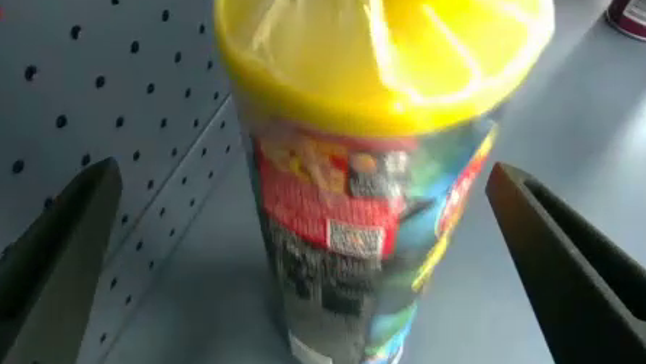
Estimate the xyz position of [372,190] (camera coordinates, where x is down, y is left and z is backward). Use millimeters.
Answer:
(2, -11, -110)

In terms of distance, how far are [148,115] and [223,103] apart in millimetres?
83

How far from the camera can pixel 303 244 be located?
138 millimetres

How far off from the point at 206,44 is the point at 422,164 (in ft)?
0.73

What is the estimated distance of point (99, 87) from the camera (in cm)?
21.7

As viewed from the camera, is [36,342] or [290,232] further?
[290,232]

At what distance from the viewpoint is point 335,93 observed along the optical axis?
9.1 cm

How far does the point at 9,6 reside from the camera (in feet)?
0.54

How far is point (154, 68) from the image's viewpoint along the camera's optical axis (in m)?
0.25

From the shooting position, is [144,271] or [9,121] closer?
[9,121]

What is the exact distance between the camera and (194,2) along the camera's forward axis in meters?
0.27

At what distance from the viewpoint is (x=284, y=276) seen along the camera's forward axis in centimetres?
16.7

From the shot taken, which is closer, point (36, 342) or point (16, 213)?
point (36, 342)

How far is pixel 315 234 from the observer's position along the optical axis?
0.13 meters

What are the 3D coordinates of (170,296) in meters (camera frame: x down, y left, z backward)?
(0.071, 0.095, -0.286)

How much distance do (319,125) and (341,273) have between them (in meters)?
0.06

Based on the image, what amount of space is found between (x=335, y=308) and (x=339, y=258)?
0.04m

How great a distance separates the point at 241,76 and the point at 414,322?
213mm

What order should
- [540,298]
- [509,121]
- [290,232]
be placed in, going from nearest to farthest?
[540,298], [290,232], [509,121]

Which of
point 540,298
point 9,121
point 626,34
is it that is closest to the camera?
point 540,298

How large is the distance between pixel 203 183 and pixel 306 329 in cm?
16.1

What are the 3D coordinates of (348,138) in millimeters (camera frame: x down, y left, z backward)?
(-8, -5, -97)

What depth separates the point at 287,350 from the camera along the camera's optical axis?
0.26m
